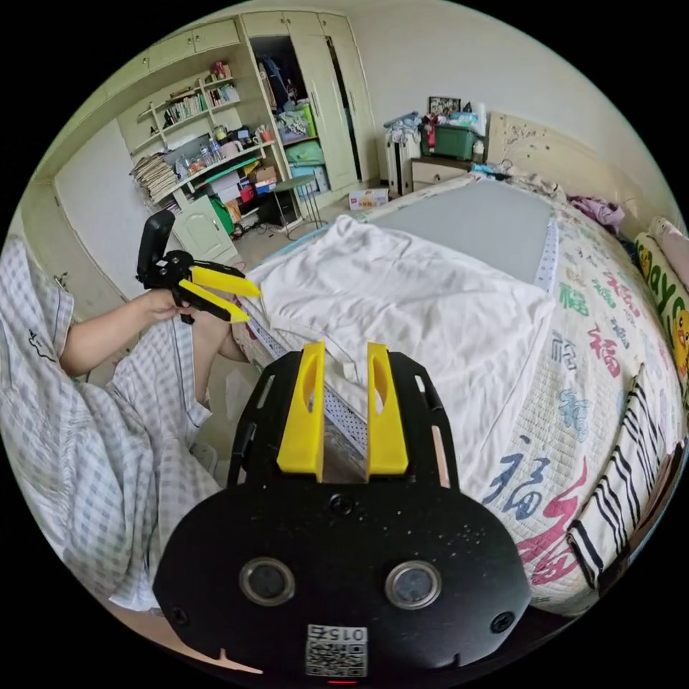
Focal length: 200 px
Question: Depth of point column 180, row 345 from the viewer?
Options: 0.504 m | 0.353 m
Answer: 0.353 m

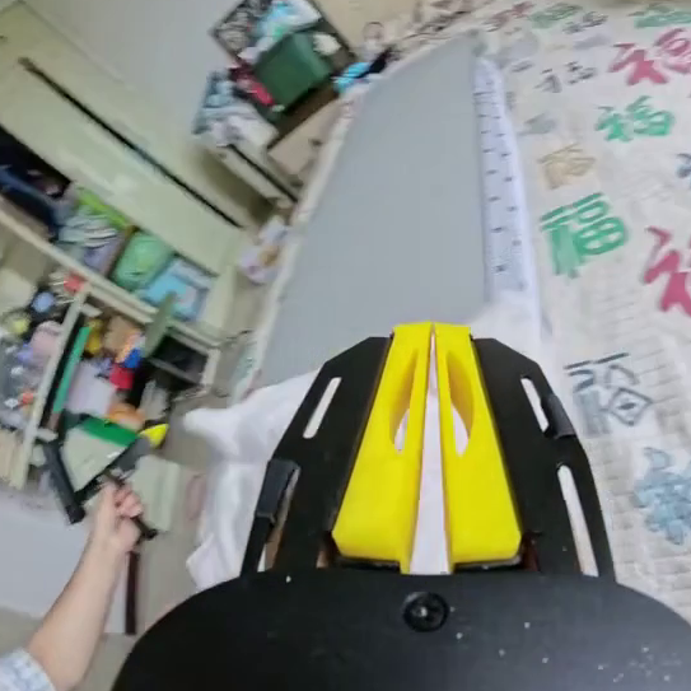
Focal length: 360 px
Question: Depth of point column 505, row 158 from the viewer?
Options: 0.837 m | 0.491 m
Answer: 0.491 m

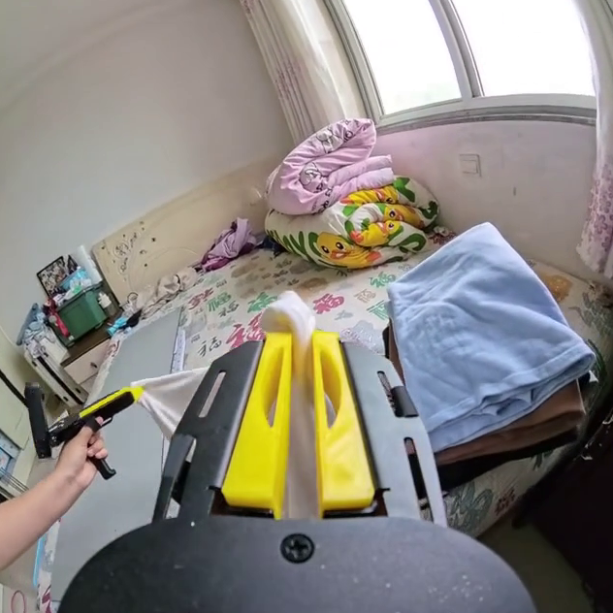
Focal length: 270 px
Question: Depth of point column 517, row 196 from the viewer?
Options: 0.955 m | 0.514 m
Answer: 0.955 m

